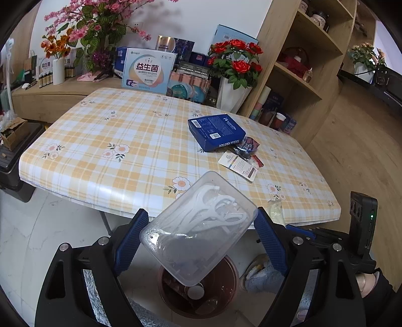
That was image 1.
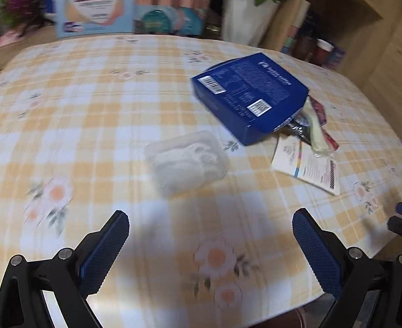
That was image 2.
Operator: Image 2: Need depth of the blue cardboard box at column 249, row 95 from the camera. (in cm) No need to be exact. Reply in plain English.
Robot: Estimated at 26 cm.
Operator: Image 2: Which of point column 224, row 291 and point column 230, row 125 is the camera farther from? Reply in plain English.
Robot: The farther one is point column 230, row 125.
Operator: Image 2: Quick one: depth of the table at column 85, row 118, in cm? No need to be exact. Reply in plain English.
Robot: Close to 24 cm.
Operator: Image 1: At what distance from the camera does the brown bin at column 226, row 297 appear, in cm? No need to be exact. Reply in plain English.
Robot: It's about 37 cm away.
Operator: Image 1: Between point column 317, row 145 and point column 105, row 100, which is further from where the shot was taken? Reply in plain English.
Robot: I think point column 317, row 145.
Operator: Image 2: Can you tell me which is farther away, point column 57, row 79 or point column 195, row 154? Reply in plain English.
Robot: The farther one is point column 57, row 79.
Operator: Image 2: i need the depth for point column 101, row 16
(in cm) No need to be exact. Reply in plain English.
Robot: Roughly 43 cm.
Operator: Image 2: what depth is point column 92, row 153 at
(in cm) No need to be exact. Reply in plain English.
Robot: Somewhere near 21 cm.
